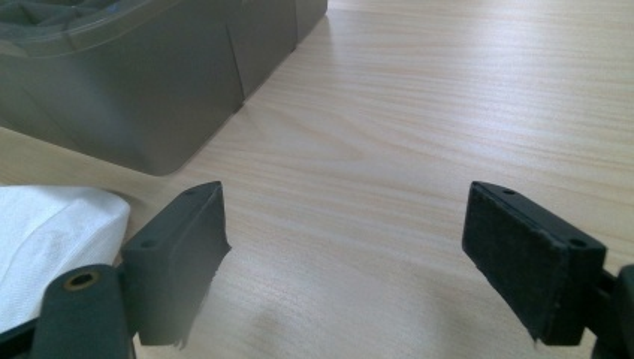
**Question:** I'd like to know which is nearer the camera: the spot at pixel [181, 286] or the spot at pixel [109, 163].
**Answer:** the spot at pixel [181, 286]

**Question:** camera to the spot at pixel [413, 341] distance pls
(in centimeters) Round it.
**Answer:** 11 cm

**Question:** Say the depth of the spot at pixel [190, 308]. (in centimeters) Round it.
**Answer:** 7 cm

**Question:** Find the distance between the spot at pixel [108, 41] and the camera. (in centimeters) Round it.
**Answer:** 11 cm

**Question:** For this image, determine the depth of the spot at pixel [181, 214]. (in centimeters) Round it.
**Answer:** 8 cm

**Question:** If you stretched a string from the spot at pixel [413, 341] straight to the spot at pixel [181, 286], how long would it be (centimeters)? Round it.
**Answer:** 8 cm

**Question:** What's the range from the camera to the spot at pixel [343, 252] (centimeters)? Round it.
**Answer:** 13 cm

**Question:** Checking: how far is the spot at pixel [343, 252] from the spot at pixel [108, 41] (centimeters)? Round it.
**Answer:** 11 cm

